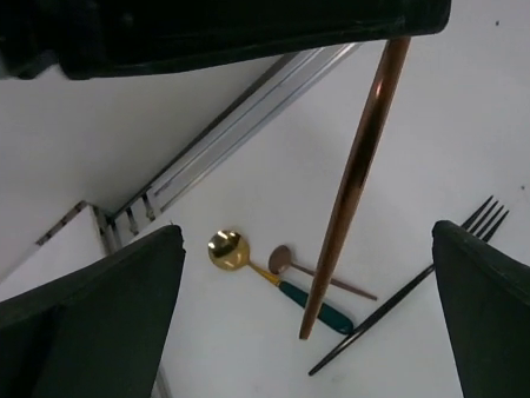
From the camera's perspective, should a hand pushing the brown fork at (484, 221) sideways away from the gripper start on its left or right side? Left
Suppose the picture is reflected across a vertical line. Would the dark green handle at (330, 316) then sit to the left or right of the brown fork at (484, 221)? Right
